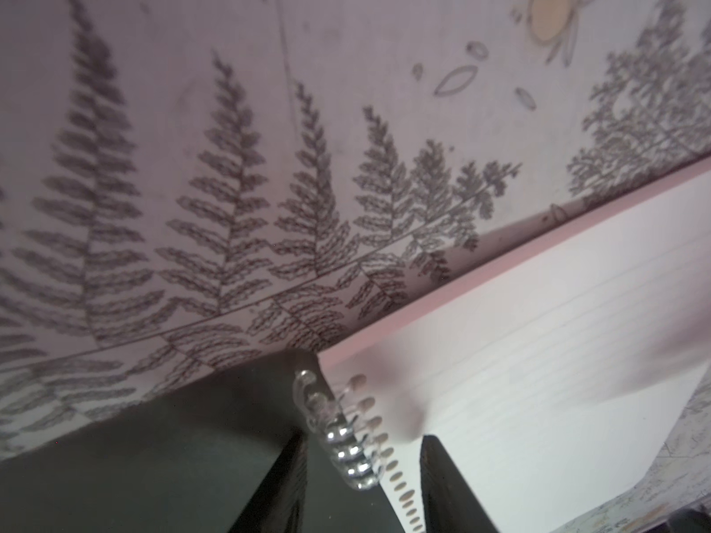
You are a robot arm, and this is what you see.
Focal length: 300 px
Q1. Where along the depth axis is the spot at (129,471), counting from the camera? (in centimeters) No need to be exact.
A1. 8 cm.

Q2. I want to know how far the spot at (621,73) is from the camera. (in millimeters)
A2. 65 mm.

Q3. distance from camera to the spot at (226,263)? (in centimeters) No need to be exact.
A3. 6 cm.

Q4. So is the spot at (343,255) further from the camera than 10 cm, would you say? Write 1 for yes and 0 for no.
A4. 0

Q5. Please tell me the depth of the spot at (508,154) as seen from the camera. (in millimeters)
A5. 67 mm.

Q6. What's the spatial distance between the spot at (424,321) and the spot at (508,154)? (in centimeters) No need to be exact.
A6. 4 cm.

